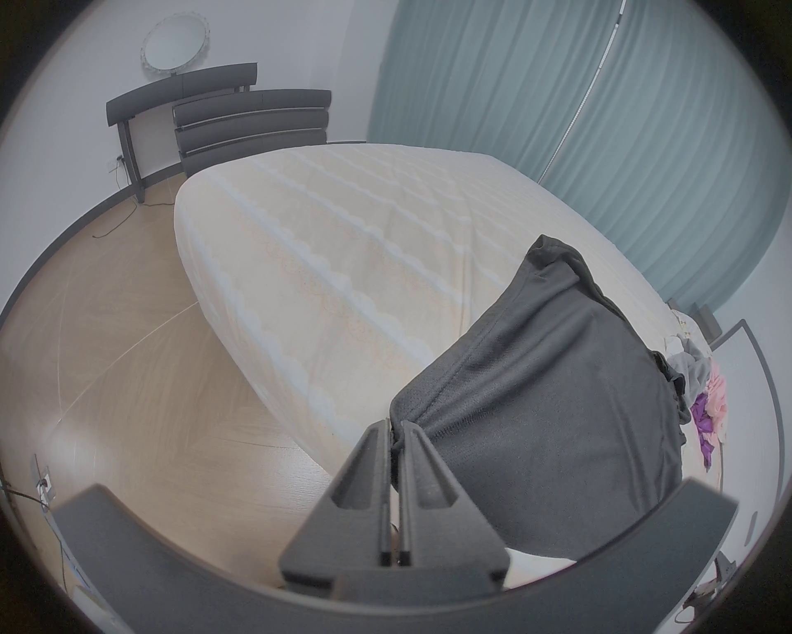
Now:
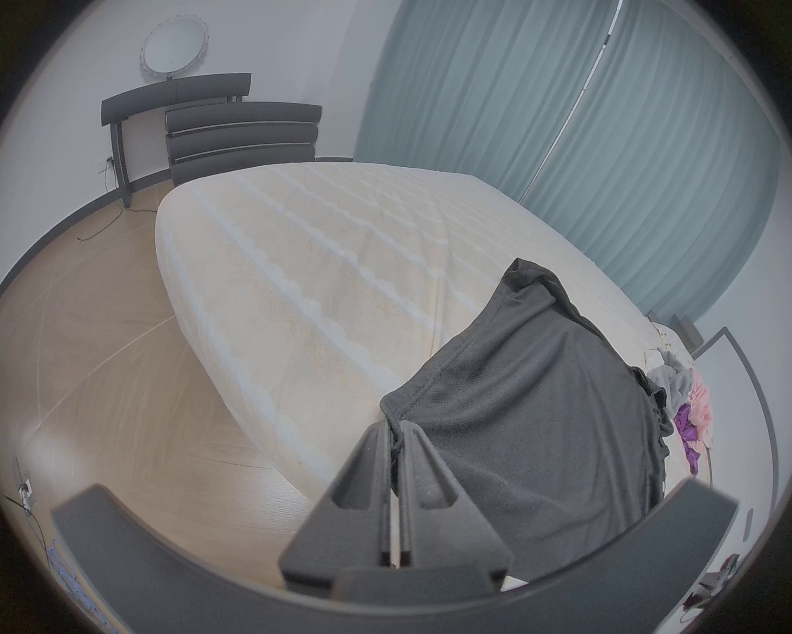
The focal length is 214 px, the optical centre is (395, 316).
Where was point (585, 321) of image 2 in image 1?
[607, 302]
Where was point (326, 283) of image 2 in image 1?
[354, 258]
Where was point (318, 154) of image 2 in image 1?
[330, 139]
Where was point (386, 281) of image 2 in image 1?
[413, 256]
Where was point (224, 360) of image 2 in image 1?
[254, 335]
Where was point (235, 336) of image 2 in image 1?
[265, 311]
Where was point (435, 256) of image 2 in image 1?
[459, 233]
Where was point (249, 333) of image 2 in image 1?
[280, 307]
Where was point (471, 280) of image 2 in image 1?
[496, 256]
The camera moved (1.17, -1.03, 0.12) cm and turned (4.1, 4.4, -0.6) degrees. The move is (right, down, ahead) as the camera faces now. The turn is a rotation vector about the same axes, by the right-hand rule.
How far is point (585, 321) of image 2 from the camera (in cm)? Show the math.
Match in image 1: (607, 302)
Lens distortion: too large to triangulate
Estimated depth ≈ 29.3 cm
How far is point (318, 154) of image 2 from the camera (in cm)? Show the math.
Match in image 1: (330, 139)
Lens distortion: too large to triangulate
Estimated depth ≈ 163.4 cm
